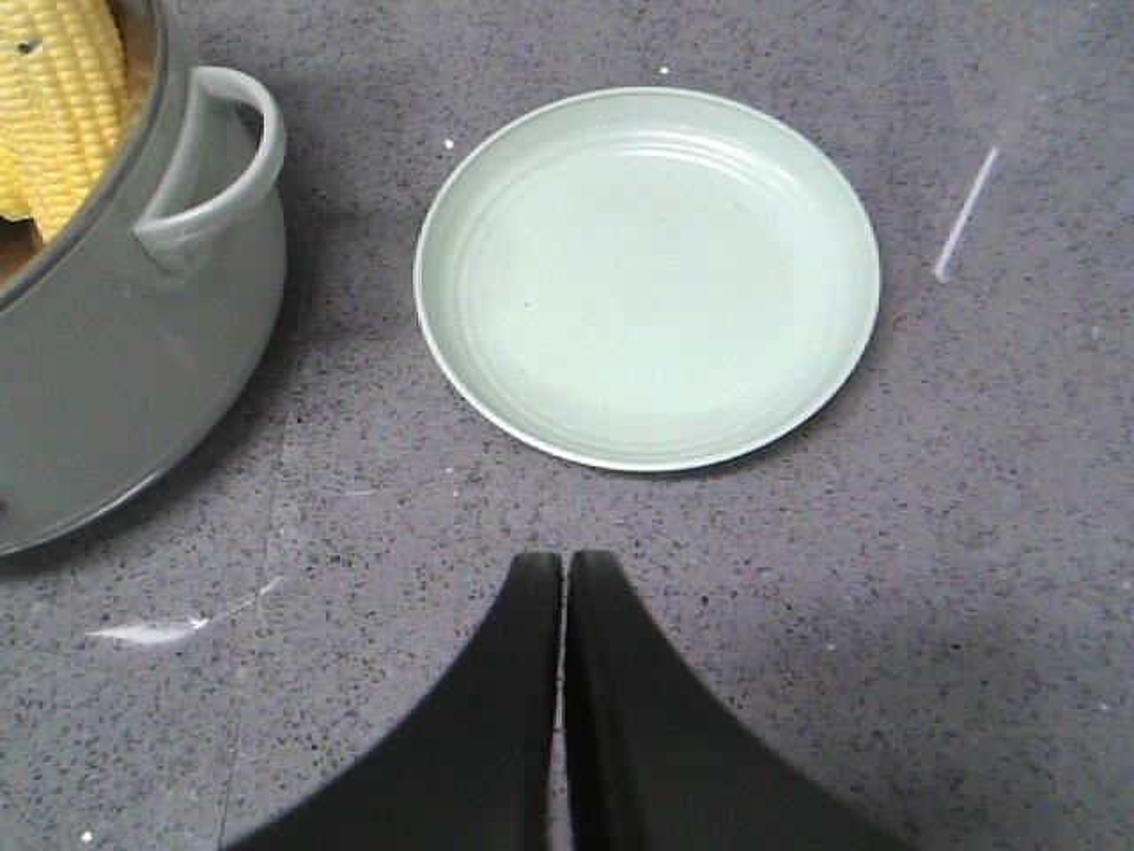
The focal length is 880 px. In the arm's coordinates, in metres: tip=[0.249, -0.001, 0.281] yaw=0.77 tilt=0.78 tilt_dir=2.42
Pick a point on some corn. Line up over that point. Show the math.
Corn: pixel (61, 45)
Going straight down, the gripper lands at: (599, 726)
Gap right in the image ≈ -0.174 m
Gap up in the image ≈ 0.201 m
Image right, in the arm's axes = (cos(yaw), sin(yaw)) = (cos(0.77), sin(0.77)) = (0.718, 0.696)
Image up, in the arm's axes = (-sin(yaw), cos(yaw)) = (-0.696, 0.718)
Move = gap right * image right + gap up * image up = -0.174 * (0.718, 0.696) + 0.201 * (-0.696, 0.718) = (-0.265, 0.023) m
New position = tip + move = (0.249, -0.001) + (-0.265, 0.023) = (-0.016, 0.022) m
Length of the move = sqrt((-0.265)^2 + 0.023^2) = 0.266 m
Already lined up (within 0.02 m)? 0.266 >= 0.02, so no
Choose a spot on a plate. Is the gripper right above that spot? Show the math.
Plate: pixel (647, 279)
Going straight down, the gripper lands at: (599, 726)
Gap right in the image ≈ 0.021 m
Gap up in the image ≈ 0.188 m
Image right, in the arm's axes = (cos(yaw), sin(yaw)) = (cos(0.77), sin(0.77)) = (0.718, 0.696)
Image up, in the arm's axes = (-sin(yaw), cos(yaw)) = (-0.696, 0.718)
Move = gap right * image right + gap up * image up = 0.021 * (0.718, 0.696) + 0.188 * (-0.696, 0.718) = (-0.116, 0.150) m
New position = tip + move = (0.249, -0.001) + (-0.116, 0.150) = (0.133, 0.149) m
Length of the move = sqrt((-0.116)^2 + 0.150^2) = 0.190 m
Lined up (within 0.02 m)? 0.190 >= 0.02, so no
